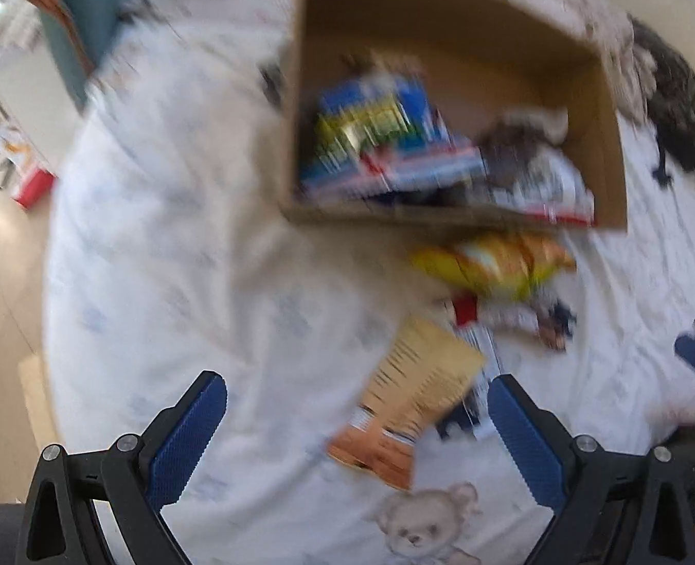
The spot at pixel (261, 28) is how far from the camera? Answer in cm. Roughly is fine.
The camera is 33 centimetres from the spot at pixel (261, 28).
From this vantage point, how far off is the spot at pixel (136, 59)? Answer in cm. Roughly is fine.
28 centimetres.
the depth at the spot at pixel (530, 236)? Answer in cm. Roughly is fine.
The depth is 18 centimetres.
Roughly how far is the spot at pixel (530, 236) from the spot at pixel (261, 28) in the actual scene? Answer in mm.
approx 429 millimetres
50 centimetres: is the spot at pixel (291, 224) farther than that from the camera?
No.
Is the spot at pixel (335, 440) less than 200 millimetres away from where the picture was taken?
Yes.
